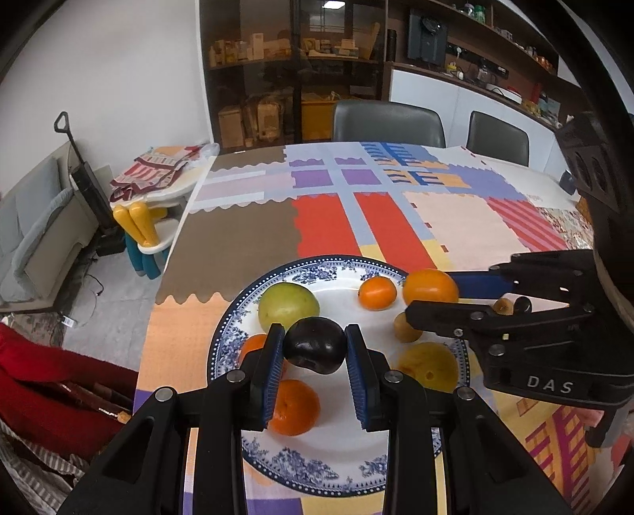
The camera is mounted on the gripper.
Query: Straight-line distance, point (503, 358) to point (113, 344)?
[A] 20.1 cm
[B] 143.5 cm
[C] 38.7 cm
[D] 74.6 cm
Result: [B]
Query: Estimate depth: point (221, 99).
[A] 711.7 cm
[B] 364.6 cm
[C] 186.8 cm
[D] 95.7 cm
Result: [D]
Query: In this picture, how far from the camera is point (447, 163)?
[A] 5.1 cm
[B] 49.7 cm
[C] 23.2 cm
[D] 10.9 cm
Result: [B]
